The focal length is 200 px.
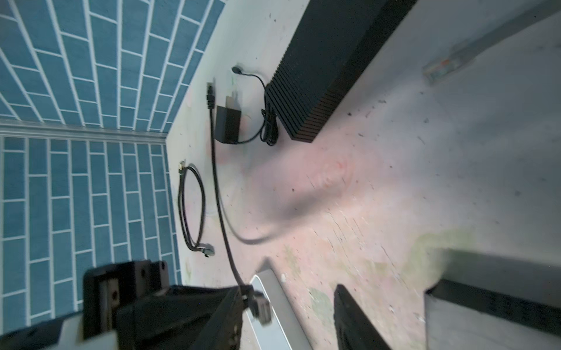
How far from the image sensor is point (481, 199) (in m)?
0.11

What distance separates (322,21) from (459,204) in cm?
15.1

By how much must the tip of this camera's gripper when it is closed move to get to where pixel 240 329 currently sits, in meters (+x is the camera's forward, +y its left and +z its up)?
(-0.005, 0.019, -0.012)

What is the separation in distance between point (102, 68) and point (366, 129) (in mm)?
578

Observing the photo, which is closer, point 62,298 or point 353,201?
point 353,201

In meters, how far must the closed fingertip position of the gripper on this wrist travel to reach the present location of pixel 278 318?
0.16

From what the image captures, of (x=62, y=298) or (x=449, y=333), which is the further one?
(x=62, y=298)

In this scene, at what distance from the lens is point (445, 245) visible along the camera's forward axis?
0.404 feet

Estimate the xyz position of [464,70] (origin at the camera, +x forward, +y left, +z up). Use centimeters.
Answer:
(11.3, -10.2, 6.1)

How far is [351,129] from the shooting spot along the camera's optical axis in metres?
0.17

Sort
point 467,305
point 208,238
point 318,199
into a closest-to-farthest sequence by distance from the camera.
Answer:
point 467,305, point 318,199, point 208,238

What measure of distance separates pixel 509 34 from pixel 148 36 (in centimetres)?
51.8

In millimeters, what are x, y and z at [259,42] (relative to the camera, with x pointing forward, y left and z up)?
(259, 33, 173)

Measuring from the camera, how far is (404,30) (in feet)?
0.44

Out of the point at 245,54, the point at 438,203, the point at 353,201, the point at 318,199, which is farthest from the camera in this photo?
the point at 245,54

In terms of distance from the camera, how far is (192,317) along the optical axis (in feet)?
0.40

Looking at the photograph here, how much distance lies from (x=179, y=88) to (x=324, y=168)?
1.754 feet

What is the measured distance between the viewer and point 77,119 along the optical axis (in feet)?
1.91

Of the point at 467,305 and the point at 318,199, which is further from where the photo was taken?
the point at 318,199

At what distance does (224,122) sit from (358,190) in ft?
0.71

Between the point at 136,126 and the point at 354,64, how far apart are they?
2.577ft

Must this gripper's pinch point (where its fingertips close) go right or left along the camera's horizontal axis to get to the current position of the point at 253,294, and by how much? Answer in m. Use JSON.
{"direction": "left", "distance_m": 0.022}

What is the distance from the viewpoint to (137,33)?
376 mm

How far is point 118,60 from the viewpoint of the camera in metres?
0.42

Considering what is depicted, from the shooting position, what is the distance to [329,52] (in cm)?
14.7

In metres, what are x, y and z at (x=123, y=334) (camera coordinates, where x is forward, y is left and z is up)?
(0.109, 0.090, -0.079)

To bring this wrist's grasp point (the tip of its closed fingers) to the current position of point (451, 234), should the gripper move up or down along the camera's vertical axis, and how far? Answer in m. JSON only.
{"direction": "up", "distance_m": 0.021}
